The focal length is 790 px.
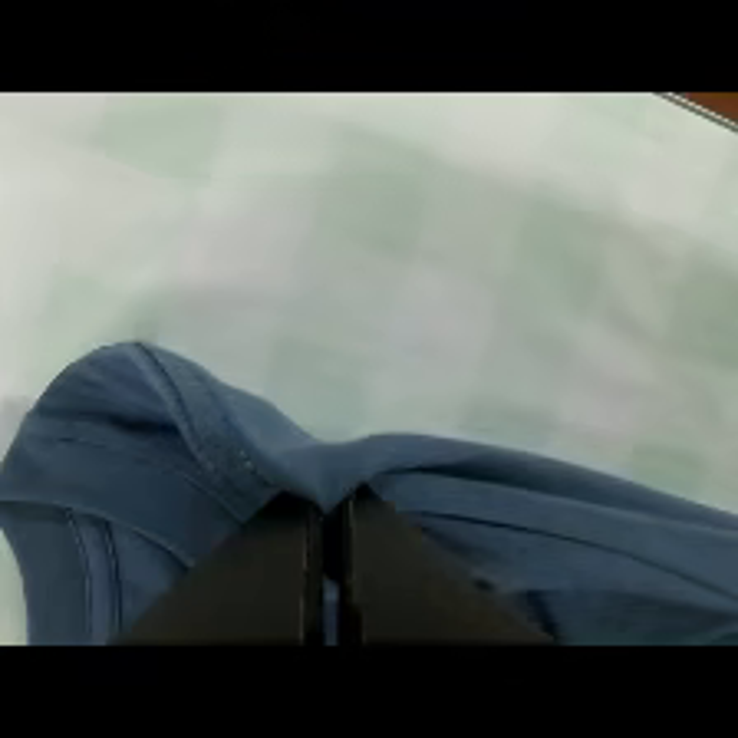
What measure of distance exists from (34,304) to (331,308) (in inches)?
3.93

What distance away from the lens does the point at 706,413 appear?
0.329 meters

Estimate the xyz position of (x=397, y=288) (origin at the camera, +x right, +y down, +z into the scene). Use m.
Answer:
(0.019, -0.034, 0.290)

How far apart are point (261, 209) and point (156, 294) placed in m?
0.047

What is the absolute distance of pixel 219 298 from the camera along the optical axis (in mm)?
274

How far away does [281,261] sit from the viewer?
0.914 ft

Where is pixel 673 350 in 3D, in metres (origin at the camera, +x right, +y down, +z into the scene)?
(0.134, -0.013, 0.323)

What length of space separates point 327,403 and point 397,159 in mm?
92

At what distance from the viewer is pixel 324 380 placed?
28.6 centimetres

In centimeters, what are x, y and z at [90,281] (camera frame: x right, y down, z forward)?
(-8.4, -3.3, 26.2)

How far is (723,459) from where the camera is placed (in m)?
0.333

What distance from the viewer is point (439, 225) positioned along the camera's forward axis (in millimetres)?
293

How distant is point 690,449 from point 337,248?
6.71 inches

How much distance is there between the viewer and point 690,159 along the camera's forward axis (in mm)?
319

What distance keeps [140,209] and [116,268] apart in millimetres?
21

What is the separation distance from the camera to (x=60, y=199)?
258 millimetres

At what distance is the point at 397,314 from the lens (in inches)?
11.46

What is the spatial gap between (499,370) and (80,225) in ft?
0.523
